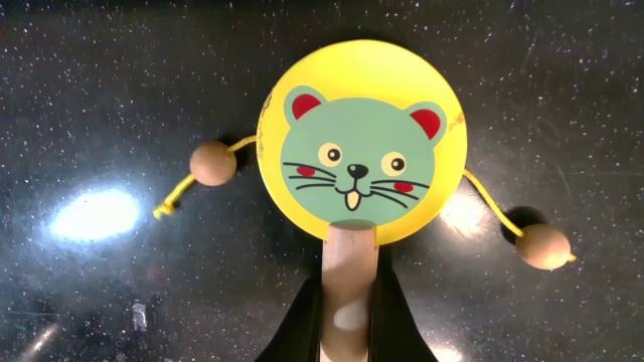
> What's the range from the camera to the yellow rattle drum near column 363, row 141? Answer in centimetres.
around 8.3 cm
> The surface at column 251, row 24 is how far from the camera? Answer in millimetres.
around 85 mm
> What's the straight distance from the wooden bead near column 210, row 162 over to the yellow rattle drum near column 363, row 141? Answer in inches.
around 1.6 in
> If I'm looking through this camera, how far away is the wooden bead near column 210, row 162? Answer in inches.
around 3.5 in
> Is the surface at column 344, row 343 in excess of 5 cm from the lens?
yes
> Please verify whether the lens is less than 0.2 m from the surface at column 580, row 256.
yes
